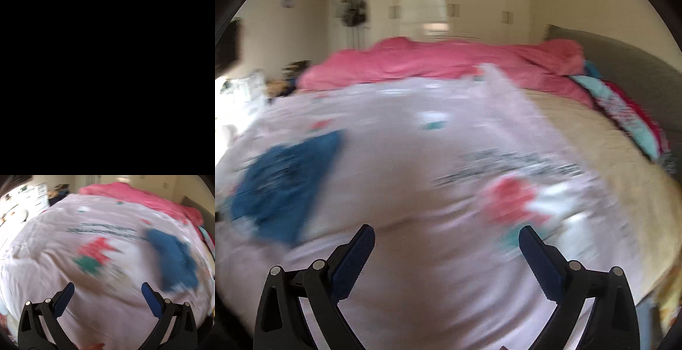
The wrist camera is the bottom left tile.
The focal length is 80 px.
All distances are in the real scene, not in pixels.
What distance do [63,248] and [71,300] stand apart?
0.128 metres

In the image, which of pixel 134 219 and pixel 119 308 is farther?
pixel 134 219

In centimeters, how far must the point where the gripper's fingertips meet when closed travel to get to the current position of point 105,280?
1.4

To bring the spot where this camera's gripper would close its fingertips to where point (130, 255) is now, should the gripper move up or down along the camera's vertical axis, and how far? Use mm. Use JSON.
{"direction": "up", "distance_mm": 47}

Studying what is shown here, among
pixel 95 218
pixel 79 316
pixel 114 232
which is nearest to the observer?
pixel 79 316

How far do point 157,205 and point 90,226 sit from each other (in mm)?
728

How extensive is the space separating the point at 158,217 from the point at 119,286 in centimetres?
54.9

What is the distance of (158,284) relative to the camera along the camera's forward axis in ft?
0.482

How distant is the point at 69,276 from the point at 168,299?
14.8cm

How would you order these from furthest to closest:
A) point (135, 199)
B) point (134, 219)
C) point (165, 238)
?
point (135, 199) → point (134, 219) → point (165, 238)

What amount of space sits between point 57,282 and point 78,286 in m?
0.041

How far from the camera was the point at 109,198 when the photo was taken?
452 mm

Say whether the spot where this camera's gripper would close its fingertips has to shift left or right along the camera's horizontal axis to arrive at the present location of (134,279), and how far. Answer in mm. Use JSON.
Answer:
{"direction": "right", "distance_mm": 51}

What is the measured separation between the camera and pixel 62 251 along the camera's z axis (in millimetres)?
173

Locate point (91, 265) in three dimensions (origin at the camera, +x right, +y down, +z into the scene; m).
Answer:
(-0.030, 0.009, 0.158)

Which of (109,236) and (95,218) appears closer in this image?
(109,236)

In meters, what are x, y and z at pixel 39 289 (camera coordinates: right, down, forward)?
(-0.130, 0.056, 0.111)

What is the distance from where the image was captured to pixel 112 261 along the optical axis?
0.171 metres

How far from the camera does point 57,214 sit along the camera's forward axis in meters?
0.285

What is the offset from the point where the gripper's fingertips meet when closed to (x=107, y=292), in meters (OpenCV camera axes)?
(0.000, 0.018, 0.002)

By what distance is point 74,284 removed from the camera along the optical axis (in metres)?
0.125

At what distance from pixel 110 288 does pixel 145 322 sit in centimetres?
9.1

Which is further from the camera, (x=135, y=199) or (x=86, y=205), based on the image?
(x=135, y=199)

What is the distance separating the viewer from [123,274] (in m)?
0.155

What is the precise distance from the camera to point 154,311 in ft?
0.212

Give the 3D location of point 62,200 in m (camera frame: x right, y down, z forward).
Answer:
(-0.343, -0.460, 0.432)

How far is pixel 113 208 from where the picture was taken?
0.352 metres
